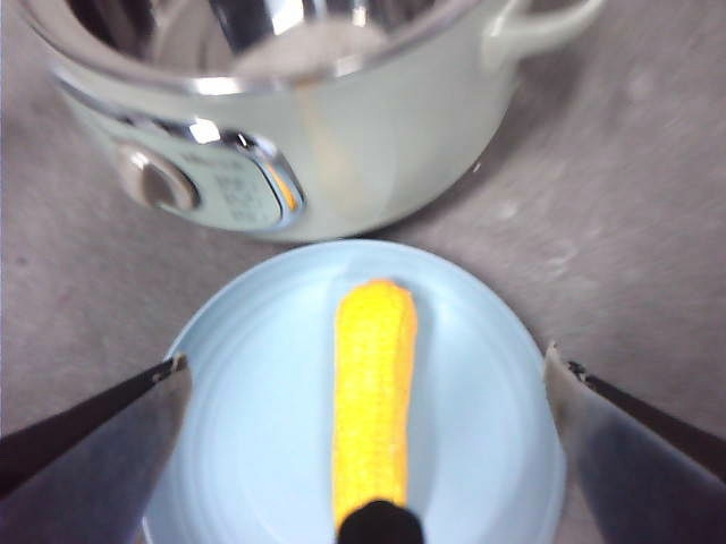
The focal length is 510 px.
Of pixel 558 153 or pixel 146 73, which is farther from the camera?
pixel 558 153

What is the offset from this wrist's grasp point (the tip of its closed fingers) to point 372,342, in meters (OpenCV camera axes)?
(0.000, 0.008, 0.107)

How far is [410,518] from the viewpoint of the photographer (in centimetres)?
16.7

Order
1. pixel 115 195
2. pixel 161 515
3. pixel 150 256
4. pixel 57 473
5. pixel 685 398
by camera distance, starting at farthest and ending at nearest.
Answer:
pixel 115 195
pixel 150 256
pixel 685 398
pixel 161 515
pixel 57 473

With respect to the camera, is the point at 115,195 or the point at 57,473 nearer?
the point at 57,473

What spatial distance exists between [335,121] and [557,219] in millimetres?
163

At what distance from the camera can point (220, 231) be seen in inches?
12.57

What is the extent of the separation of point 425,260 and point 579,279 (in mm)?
89

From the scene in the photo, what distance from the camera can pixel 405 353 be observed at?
24.5 cm

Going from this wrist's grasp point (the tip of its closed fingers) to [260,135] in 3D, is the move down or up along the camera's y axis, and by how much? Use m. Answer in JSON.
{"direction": "up", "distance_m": 0.079}

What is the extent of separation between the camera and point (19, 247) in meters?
0.33

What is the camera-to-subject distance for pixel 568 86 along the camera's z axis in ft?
1.12

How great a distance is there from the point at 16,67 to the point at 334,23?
25.3 centimetres

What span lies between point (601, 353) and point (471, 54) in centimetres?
16.6

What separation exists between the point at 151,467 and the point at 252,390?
162mm

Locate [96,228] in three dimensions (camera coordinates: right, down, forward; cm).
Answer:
(-17.5, -2.7, 32.7)

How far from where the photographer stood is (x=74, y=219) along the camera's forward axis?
0.33 m

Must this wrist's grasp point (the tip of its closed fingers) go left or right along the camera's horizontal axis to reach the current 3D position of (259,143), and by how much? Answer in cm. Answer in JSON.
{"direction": "left", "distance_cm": 4.5}

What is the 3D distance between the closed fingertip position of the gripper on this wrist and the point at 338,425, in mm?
111

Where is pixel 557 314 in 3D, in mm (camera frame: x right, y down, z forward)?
(101, 24, 281)

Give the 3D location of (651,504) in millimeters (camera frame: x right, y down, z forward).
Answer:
(51, 43, 93)

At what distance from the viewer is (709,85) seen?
33.1 centimetres

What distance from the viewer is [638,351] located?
0.883ft

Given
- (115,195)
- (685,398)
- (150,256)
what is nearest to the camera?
(685,398)

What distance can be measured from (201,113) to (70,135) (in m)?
0.22

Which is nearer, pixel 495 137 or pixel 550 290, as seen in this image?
pixel 550 290

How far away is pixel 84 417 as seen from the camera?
3.66 inches
